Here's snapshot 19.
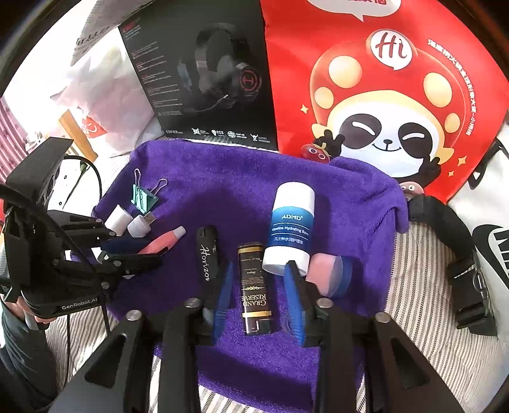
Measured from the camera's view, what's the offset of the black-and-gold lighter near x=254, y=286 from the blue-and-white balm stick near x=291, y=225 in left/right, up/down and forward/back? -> Left 0.028 metres; down 0.049 metres; forward 0.004 metres
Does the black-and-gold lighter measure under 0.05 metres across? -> Yes
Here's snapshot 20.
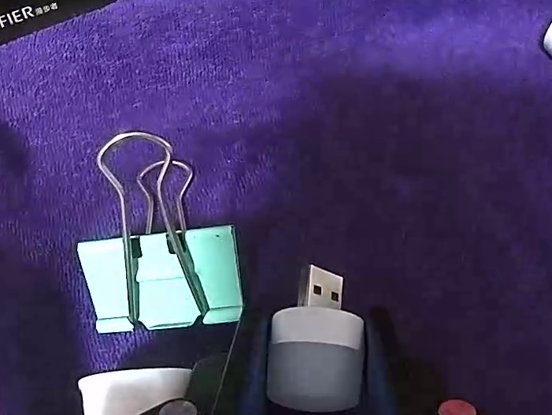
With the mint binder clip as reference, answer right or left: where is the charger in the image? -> Right
